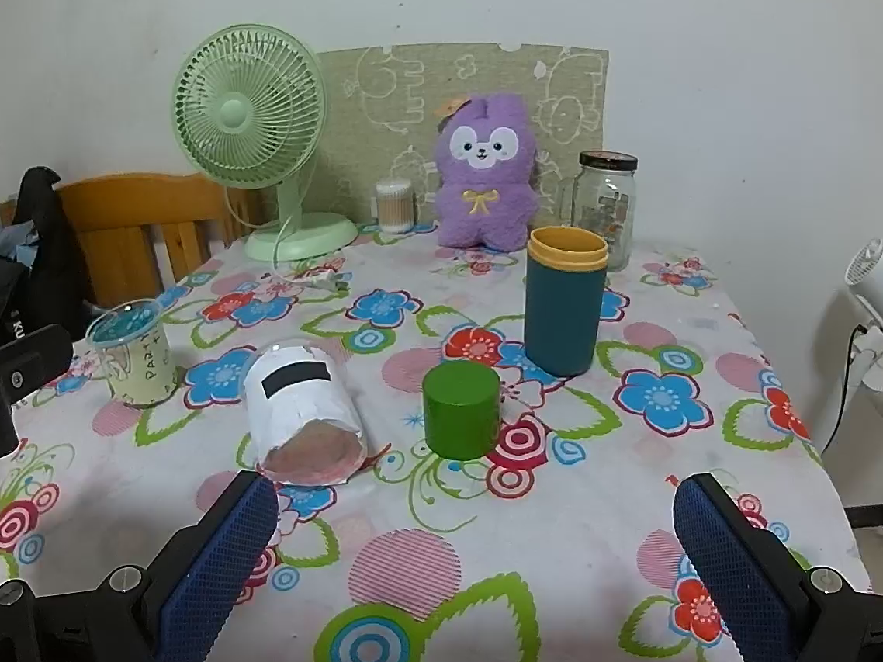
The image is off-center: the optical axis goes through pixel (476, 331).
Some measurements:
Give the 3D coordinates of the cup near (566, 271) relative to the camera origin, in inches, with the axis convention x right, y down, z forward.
(2.6, -2.0, 13.2)

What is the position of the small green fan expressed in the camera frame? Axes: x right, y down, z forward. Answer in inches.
(-10.4, -11.4, 18.4)

